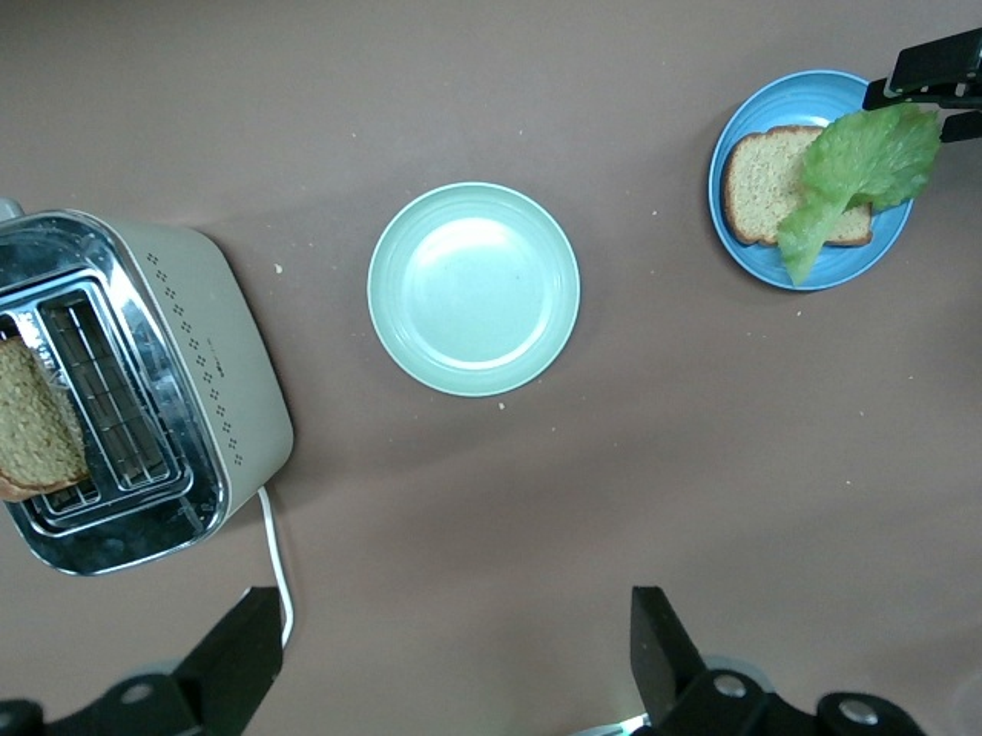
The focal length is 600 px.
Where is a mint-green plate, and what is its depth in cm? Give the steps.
Location: (471, 272)
Edge pixels: (474, 183), (474, 396)
Size in pixels = 396 - 183 = 213 px
Actual size ~ 19.9 cm
Distance = focal length * actual size / size in pixels = 600 * 19.9 / 213 = 56.1 cm
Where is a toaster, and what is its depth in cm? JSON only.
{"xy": [131, 310], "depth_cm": 39.5}
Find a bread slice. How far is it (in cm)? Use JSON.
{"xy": [761, 195], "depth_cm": 55.3}
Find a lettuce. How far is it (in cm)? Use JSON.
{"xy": [870, 157], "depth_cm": 51.9}
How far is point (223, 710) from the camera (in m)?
0.118
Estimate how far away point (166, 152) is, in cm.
54.7
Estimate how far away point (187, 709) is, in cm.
10.1
